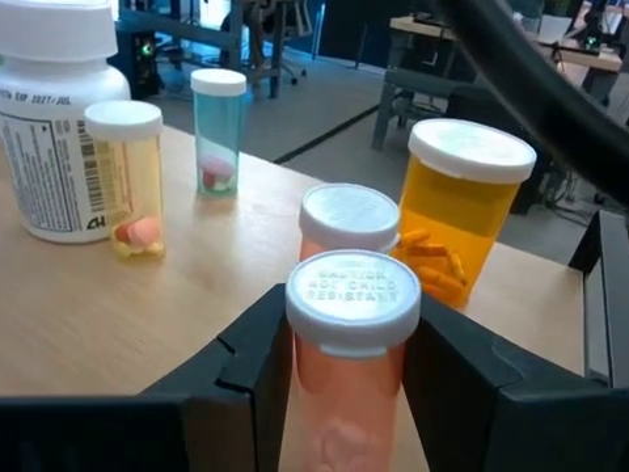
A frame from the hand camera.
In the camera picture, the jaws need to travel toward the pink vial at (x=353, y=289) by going up.
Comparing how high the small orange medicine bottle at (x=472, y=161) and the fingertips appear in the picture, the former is higher.
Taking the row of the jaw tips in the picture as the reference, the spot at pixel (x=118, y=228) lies above it.
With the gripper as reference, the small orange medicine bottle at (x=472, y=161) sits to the right.
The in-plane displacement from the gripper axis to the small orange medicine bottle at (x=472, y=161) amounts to 4 cm to the right and 3 cm up.
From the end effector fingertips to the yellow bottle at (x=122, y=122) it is 10 cm.
